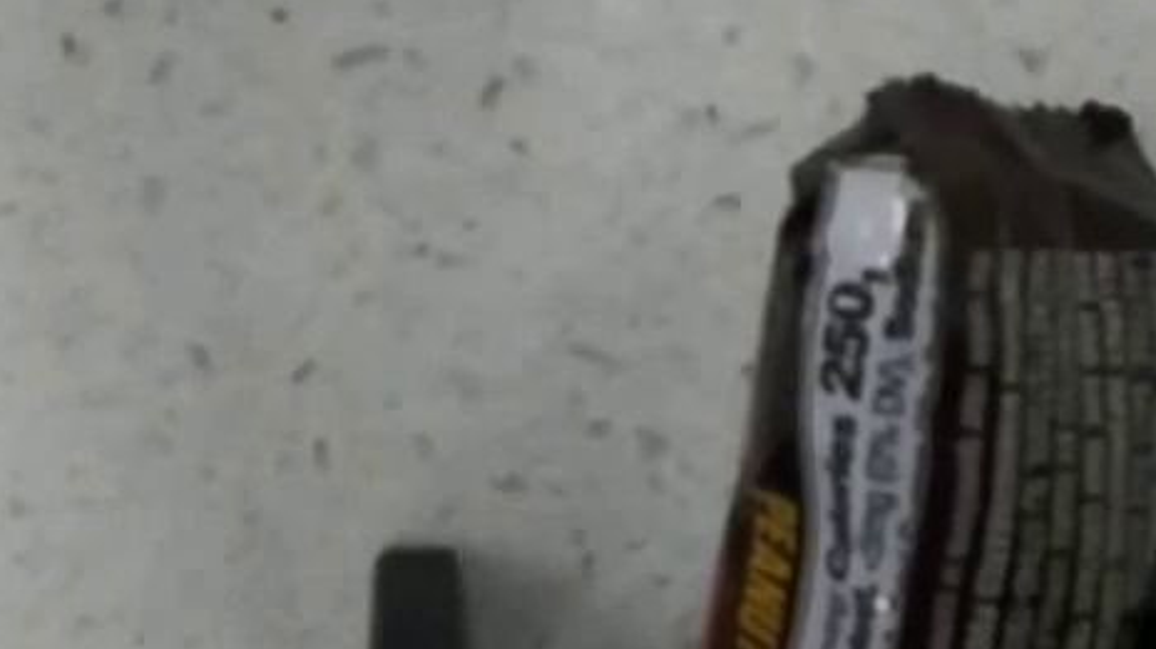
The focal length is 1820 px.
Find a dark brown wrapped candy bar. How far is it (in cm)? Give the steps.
Position in the image: (945, 620)
Endpoints: (723, 534), (1136, 613)
Size in pixels = √((1136 − 723)² + (613 − 534)²) = 420 px
True size ≈ 3.3 cm
Depth = focal length × true size / size in pixels = 1820 × 3.3 / 420 = 14.3 cm
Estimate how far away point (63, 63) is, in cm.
14.9
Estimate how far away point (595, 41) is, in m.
0.151
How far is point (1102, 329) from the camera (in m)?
0.138
